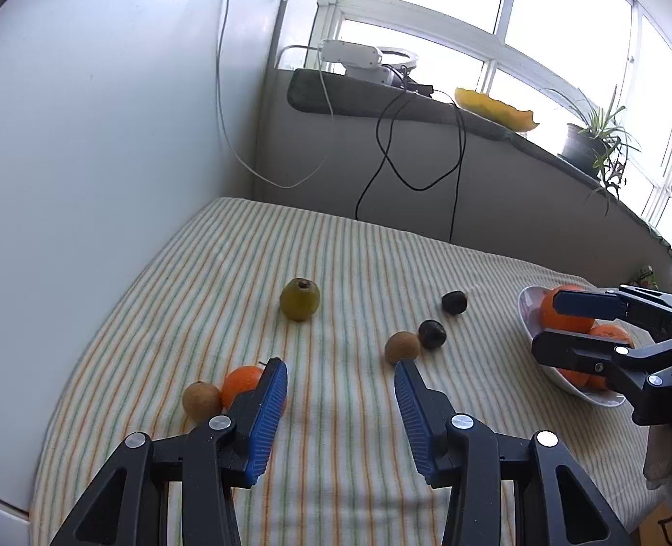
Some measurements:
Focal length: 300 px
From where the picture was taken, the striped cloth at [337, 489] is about 13.0cm away.
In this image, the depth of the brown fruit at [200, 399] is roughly 13.9cm.
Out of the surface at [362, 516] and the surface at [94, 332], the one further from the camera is the surface at [94, 332].
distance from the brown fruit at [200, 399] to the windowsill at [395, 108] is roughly 51.9cm
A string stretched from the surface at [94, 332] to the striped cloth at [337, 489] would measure 20.9cm.
